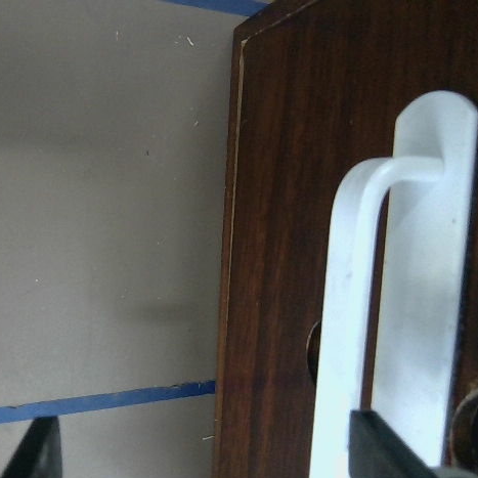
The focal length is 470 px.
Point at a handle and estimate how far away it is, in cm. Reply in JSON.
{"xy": [428, 173], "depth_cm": 14.6}
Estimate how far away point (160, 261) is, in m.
0.297
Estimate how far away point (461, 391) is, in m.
0.146
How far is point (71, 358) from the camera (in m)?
0.285
